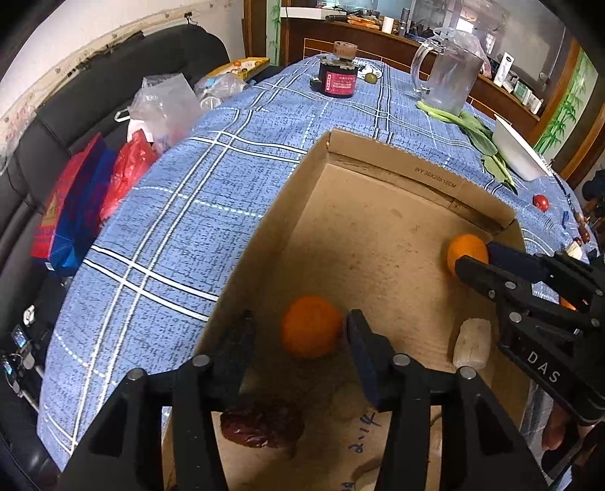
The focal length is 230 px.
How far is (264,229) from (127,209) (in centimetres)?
13.9

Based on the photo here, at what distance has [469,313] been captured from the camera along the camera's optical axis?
0.142m

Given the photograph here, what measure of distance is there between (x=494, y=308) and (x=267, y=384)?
18.8 centimetres

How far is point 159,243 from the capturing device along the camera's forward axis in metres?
0.151

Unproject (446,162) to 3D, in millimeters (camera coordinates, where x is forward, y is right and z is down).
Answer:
(211, 164, -103)

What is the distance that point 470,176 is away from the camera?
212 millimetres

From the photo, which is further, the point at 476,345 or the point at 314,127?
the point at 314,127

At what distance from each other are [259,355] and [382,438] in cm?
9.2

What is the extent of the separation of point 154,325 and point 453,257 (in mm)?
217

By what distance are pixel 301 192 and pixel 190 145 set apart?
5.36 inches

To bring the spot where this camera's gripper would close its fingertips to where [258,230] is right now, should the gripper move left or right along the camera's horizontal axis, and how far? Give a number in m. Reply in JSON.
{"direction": "left", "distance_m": 0.023}

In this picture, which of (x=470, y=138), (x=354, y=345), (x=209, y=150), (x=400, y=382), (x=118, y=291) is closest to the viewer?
(x=400, y=382)

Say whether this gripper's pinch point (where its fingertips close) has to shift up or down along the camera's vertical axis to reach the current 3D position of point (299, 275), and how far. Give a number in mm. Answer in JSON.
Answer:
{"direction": "up", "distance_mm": 21}

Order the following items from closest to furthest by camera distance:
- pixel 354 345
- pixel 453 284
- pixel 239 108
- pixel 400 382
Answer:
pixel 400 382, pixel 354 345, pixel 453 284, pixel 239 108

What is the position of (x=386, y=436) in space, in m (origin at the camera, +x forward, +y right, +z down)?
(0.101, 0.051, 0.109)

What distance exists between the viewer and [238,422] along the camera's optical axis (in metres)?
0.089

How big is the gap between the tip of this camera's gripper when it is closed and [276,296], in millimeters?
21

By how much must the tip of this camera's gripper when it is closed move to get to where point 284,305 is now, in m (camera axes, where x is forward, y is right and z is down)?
(0.010, -0.010, -0.003)

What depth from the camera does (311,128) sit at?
21.8 centimetres

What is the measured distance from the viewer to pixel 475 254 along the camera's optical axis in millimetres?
136

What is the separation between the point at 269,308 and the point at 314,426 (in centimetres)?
7.8

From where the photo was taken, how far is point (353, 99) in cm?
29.2

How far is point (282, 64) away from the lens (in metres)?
0.916

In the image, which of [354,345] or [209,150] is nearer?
[354,345]

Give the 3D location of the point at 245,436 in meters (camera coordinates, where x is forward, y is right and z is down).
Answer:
(0.086, -0.027, 0.090)

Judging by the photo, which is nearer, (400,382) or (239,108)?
(400,382)

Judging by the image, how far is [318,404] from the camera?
11.2 centimetres
